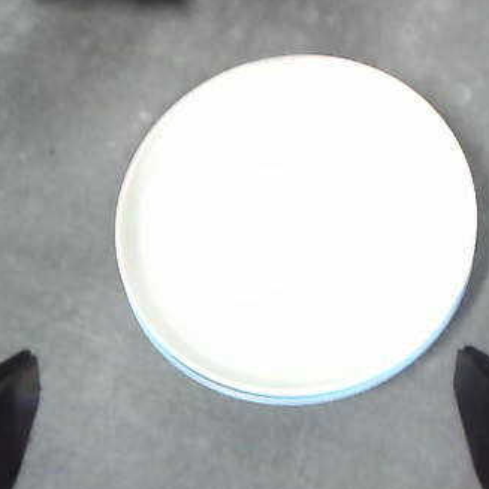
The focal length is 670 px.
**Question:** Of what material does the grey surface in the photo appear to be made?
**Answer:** The grey surface appears to be made of concrete or a similar stone-like material.

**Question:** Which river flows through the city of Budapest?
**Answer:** The Danube

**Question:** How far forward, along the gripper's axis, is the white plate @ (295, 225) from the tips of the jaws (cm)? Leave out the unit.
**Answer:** 27.2

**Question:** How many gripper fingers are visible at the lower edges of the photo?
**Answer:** Two gripper fingers are visible.

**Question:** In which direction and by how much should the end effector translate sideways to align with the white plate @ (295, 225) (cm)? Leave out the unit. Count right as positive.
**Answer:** +2.9

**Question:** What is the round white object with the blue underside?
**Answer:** The object appears to be a plate or a shallow dish.

